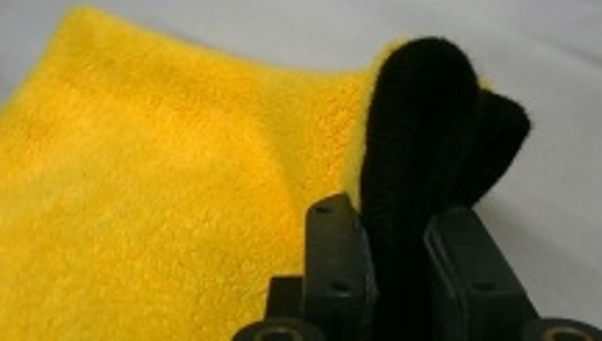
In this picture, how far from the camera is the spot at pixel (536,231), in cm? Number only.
13.5
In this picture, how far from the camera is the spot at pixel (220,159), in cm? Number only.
16.5
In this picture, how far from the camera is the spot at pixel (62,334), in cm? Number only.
14.8
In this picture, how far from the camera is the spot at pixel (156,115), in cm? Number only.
18.1
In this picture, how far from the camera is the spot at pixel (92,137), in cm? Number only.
18.3
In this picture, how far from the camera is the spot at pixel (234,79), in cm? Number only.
17.8
